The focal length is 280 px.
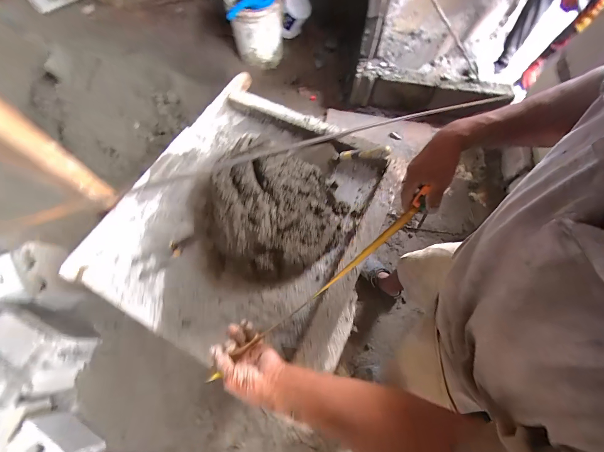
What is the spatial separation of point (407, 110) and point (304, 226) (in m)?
1.462

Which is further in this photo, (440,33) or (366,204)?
(440,33)

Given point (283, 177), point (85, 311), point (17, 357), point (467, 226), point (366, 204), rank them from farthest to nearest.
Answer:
point (467, 226)
point (85, 311)
point (17, 357)
point (366, 204)
point (283, 177)

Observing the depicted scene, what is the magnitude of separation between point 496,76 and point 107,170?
2382mm

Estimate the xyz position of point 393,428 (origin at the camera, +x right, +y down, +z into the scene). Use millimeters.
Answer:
(106, 237, 323)

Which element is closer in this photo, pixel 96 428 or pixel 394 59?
pixel 96 428

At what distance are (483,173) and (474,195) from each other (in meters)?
0.121

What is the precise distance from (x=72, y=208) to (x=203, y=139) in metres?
1.218

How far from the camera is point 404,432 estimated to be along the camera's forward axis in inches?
12.52

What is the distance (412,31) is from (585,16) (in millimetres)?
751

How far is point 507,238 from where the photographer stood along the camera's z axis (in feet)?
0.926

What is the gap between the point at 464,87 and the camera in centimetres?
145.6

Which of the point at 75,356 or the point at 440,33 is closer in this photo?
the point at 75,356

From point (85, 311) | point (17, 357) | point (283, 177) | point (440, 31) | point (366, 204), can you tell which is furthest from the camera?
point (440, 31)

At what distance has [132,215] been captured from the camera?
2.549 ft

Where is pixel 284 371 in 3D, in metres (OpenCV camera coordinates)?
(-0.025, 0.209, 0.398)

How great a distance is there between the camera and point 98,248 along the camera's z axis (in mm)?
710

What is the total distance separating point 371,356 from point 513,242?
3.394 ft

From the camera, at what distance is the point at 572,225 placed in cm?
20.3

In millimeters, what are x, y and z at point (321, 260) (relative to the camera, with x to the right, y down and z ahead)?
(50, 87, 706)

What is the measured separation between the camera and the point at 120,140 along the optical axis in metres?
1.469

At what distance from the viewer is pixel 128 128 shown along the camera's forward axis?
4.835 ft

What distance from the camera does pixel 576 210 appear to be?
0.210m
